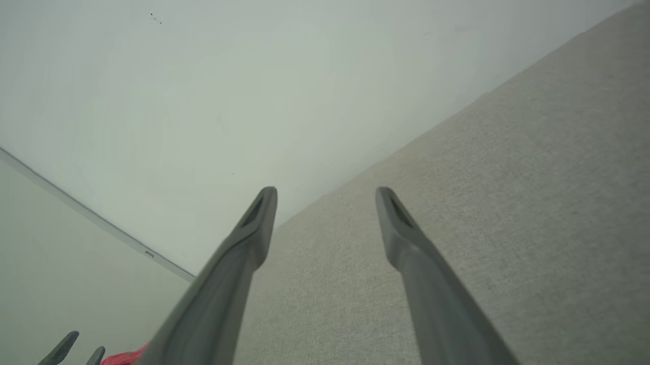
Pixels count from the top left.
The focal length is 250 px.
- checking depth order, the spot at pixel <576, 157> or the spot at pixel <294, 49> nearer the camera?
- The spot at pixel <576, 157>.
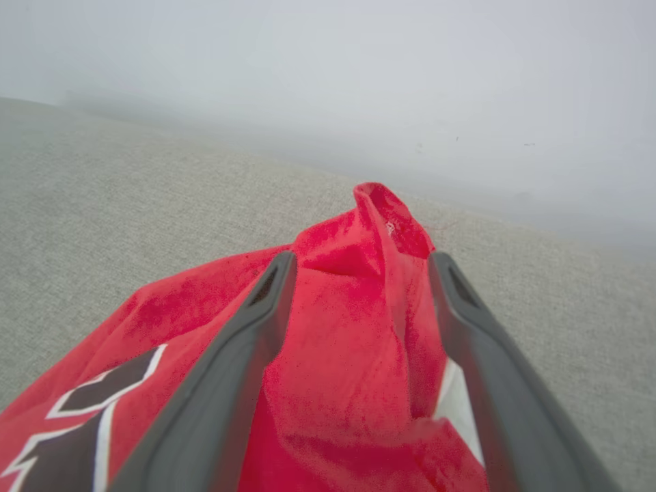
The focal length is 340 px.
- checking depth order, the spot at pixel <201, 63> or the spot at pixel <397, 117> nearer the camera?
- The spot at pixel <397, 117>.
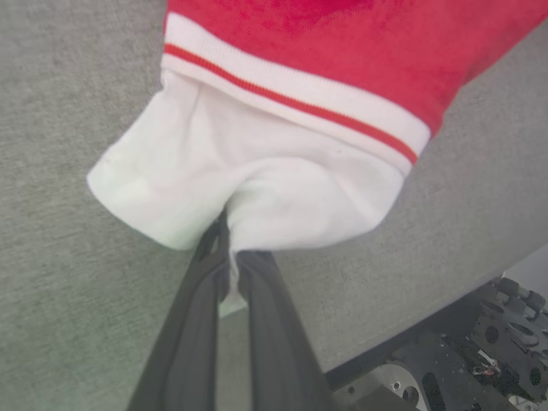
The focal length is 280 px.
- checking depth order, the spot at pixel <92, 369> or the spot at pixel <423, 180> nearer the camera?
- The spot at pixel <92, 369>.
